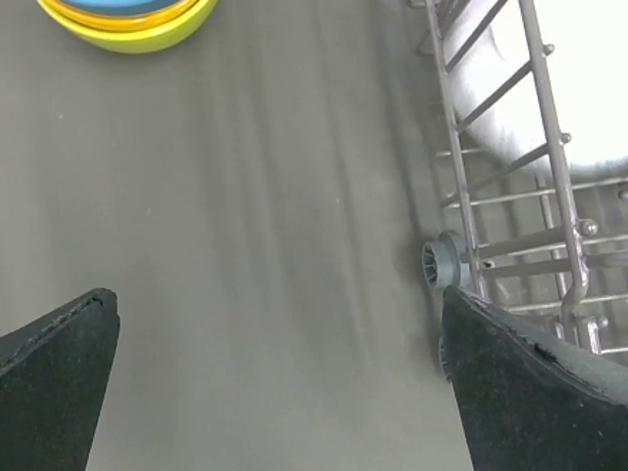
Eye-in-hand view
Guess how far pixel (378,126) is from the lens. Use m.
0.340 m
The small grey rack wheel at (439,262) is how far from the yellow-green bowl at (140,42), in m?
0.195 m
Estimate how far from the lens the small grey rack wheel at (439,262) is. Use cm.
30.4 cm
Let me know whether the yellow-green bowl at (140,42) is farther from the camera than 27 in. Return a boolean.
false
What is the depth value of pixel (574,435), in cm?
8.5 cm
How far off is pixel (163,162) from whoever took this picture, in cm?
32.6 cm
